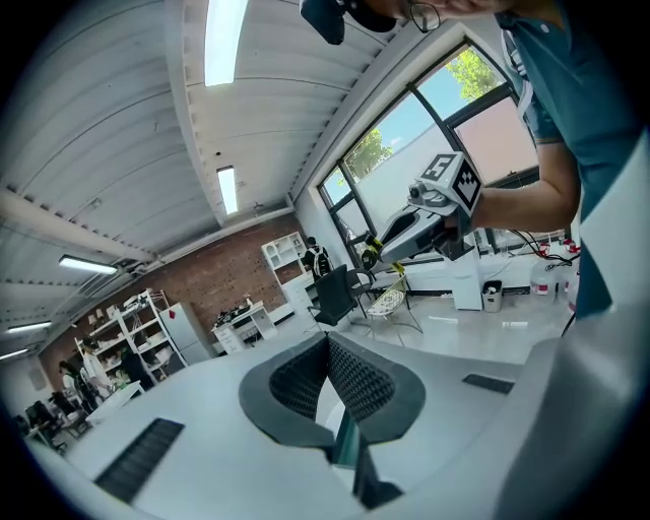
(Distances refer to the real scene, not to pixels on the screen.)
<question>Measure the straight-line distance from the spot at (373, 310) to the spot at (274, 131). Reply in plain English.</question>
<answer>Just about 341cm.</answer>
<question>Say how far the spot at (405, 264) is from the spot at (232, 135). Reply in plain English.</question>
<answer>My estimate is 423cm.</answer>
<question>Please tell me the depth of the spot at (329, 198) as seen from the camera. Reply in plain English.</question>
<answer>465cm.</answer>
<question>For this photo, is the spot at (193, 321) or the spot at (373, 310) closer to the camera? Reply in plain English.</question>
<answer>The spot at (373, 310) is nearer.</answer>
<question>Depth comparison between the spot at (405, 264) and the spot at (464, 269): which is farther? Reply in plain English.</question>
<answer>My answer is the spot at (405, 264).</answer>
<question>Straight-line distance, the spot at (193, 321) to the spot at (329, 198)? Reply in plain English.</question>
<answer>About 553cm.</answer>
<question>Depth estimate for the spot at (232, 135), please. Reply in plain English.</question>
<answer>186cm, roughly.</answer>
